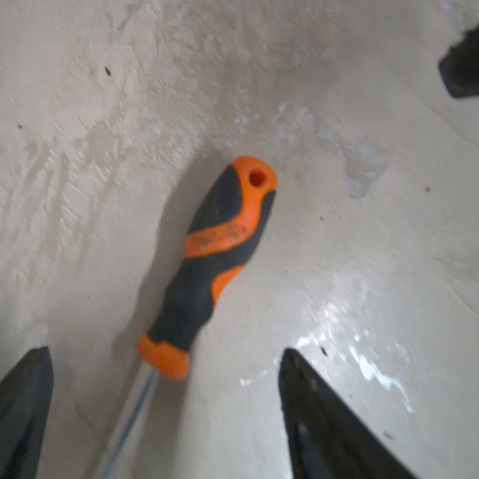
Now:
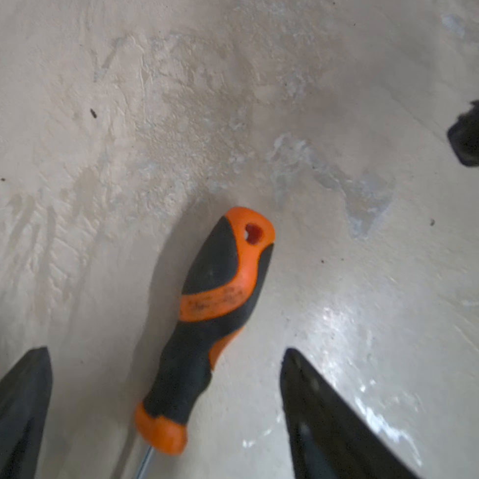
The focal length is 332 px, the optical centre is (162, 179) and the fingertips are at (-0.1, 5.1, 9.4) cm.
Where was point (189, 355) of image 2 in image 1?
[193, 287]
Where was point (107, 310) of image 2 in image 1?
[115, 251]
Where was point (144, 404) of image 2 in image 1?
[149, 333]
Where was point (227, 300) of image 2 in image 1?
[231, 235]
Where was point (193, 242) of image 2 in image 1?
[198, 193]
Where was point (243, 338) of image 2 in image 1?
[244, 279]
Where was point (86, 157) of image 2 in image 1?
[99, 110]
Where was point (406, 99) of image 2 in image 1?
[405, 75]
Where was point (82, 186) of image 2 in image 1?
[95, 137]
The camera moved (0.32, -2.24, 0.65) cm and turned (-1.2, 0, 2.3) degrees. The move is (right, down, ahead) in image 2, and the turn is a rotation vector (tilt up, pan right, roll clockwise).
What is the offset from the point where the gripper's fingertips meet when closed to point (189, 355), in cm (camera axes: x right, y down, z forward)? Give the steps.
Same point in image 1: (193, 287)
Lens distortion: small
Without the rotation = (193, 287) rotated by (1.2, 0, -2.3) degrees = (197, 278)
Shift in y = 278 - 355 = -77 px
Pixels from centre = 278 - 179 = 99 px
Depth = (focal length · move down - pixels from centre · move ahead) / shift = (332 · (-2.24) - 99 · 0.65) / (-77) = (-743.68 - 64.35) / (-77) = -808.03 / (-77) = 10.5 cm
Right of the camera ≈ 0.9 cm
Down from the camera ≈ 5.2 cm
Offset = (right, down, depth) - fingertips = (0.9, 5.2, 10.5) - (-0.1, 5.1, 9.4) = (1.0, 0.1, 1.1) cm
Between the fingers? maybe
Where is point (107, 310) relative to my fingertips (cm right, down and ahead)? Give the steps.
Same point in image 1: (115, 251)
Lens distortion: small
Without the rotation = (115, 251) rotated by (1.2, 0, -2.3) degrees = (118, 246)
Shift in y = 246 - 310 = -64 px
Pixels from centre = 246 - 179 = 67 px
Depth = (focal length · move down - pixels from centre · move ahead) / shift = (332 · (-2.24) - 67 · 0.65) / (-64) = (-743.68 - 43.55) / (-64) = -787.23 / (-64) = 12.3 cm
Right of the camera ≈ -2.0 cm
Down from the camera ≈ 4.6 cm
Offset = (right, down, depth) - fingertips = (-2.0, 4.6, 12.3) - (-0.1, 5.1, 9.4) = (-1.9, -0.5, 2.9) cm
Between the fingers? no
